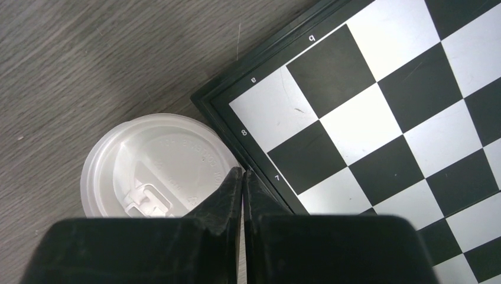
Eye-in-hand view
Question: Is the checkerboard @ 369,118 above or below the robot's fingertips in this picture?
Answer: Above.

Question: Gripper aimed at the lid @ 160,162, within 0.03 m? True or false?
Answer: False.

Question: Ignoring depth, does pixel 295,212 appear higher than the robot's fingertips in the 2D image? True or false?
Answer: False.

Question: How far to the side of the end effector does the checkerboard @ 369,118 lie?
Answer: Right by 7.1 cm.

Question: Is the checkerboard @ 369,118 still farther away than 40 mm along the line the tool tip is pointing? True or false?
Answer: False.

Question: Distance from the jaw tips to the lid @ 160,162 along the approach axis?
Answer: 1.1 cm.

